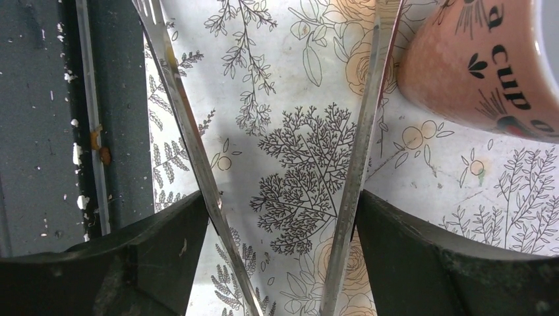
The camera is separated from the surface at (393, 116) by 15 cm.
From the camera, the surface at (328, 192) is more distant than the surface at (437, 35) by 6 cm.
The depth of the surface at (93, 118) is 15 cm.
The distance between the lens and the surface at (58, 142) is 14 cm.
